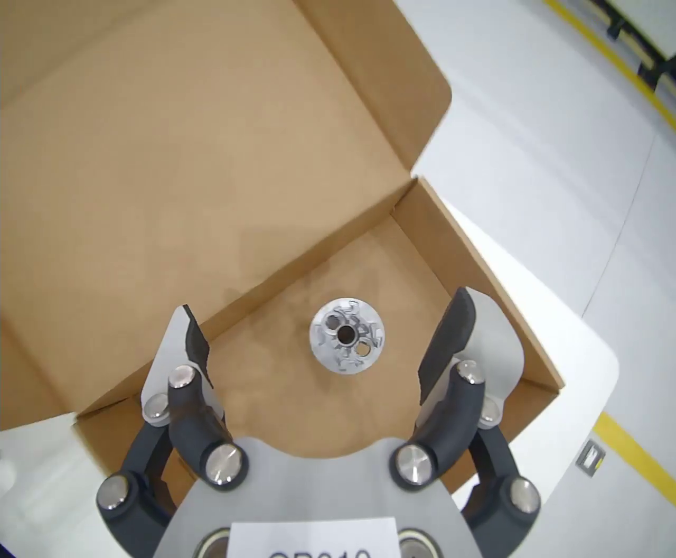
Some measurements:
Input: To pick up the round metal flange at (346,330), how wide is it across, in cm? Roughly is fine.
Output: 6 centimetres.
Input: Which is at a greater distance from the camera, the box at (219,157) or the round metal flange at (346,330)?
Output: The round metal flange.
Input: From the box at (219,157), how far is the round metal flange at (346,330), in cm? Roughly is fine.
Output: 16 centimetres.
